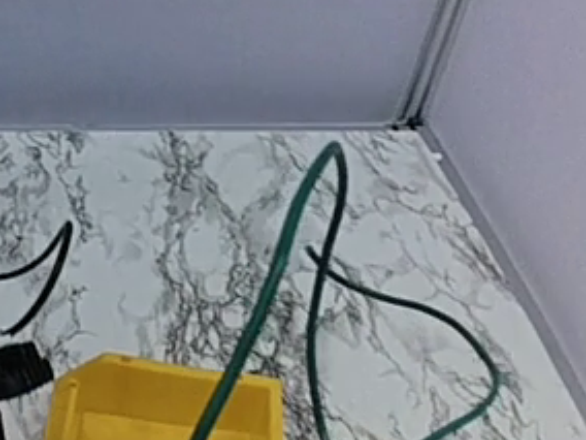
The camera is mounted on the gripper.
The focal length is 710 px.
the spot at pixel (155, 240) distance from lens (m):
0.74
the spot at pixel (289, 401) / the spot at pixel (40, 315) distance (m):
0.24
more distant of the spot at pixel (473, 170) / the spot at pixel (289, 401):
spot at pixel (473, 170)
sensor-to-spot at pixel (529, 242) distance (m):
0.83
depth separation the spot at pixel (40, 315) to the spot at pixel (186, 149) (m):
0.23
the spot at pixel (194, 412) depth (m):
0.57
